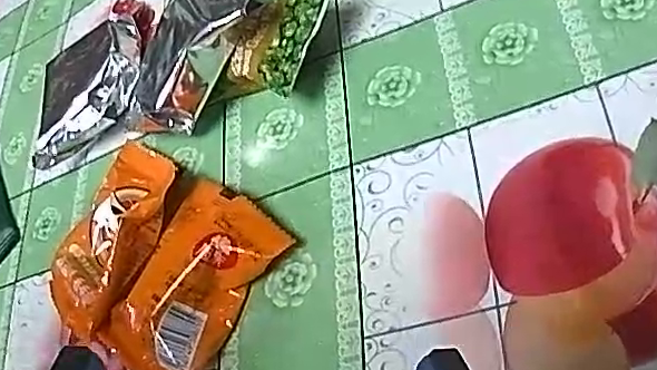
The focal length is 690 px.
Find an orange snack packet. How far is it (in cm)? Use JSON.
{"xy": [176, 320], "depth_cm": 25.2}
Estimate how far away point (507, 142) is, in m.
0.225
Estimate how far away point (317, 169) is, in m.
0.267
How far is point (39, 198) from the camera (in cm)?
37.5
